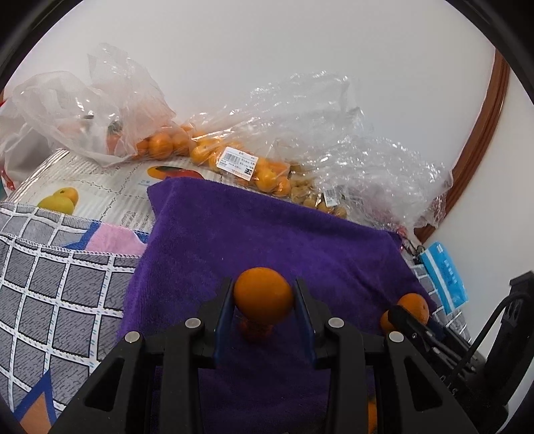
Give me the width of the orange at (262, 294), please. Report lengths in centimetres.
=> 3
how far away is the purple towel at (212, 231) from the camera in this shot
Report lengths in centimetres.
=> 19
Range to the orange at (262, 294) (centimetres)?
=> 10
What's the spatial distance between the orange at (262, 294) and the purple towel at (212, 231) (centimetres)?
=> 10
